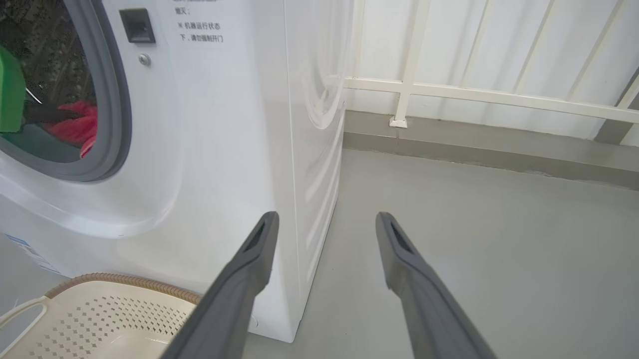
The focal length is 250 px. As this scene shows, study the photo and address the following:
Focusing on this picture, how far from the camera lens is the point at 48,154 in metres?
0.304

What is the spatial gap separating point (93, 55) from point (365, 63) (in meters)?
1.062

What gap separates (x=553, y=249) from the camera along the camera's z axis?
62.6 cm

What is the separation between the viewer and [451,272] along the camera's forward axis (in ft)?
1.863

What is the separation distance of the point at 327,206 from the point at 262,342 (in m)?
0.302

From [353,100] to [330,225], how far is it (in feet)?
2.352

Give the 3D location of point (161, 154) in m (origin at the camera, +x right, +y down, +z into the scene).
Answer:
(-0.153, -0.045, 0.236)

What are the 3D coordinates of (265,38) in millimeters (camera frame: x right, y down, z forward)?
(-34, -102, 152)

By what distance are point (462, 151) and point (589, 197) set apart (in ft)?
1.471

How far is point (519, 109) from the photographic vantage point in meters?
1.032

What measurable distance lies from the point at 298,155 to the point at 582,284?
74.1cm

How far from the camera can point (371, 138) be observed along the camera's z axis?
39.93 inches

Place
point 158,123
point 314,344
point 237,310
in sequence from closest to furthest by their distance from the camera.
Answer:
1. point 237,310
2. point 158,123
3. point 314,344

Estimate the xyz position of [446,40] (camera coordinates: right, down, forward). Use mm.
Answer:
(504, -631, 936)

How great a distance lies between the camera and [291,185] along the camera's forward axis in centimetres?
25.7

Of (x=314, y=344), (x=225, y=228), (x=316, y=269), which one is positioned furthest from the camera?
(x=316, y=269)

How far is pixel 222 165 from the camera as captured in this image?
8.03 inches

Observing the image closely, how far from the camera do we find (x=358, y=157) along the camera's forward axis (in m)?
0.991

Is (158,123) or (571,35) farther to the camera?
(571,35)

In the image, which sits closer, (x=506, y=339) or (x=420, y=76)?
(x=506, y=339)

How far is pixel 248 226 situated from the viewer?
0.245 meters

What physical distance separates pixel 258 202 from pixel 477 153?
99.7 centimetres
